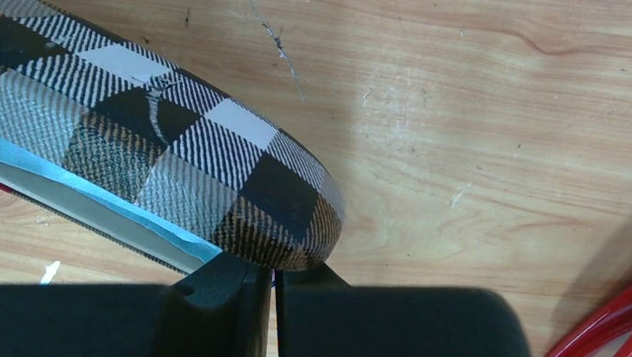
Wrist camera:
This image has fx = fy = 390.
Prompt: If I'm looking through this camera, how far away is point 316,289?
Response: 3.4 centimetres

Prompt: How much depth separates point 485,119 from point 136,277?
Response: 3.0 centimetres

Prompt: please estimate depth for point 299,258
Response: 9.1 centimetres

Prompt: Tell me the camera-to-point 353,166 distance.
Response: 15.5 centimetres

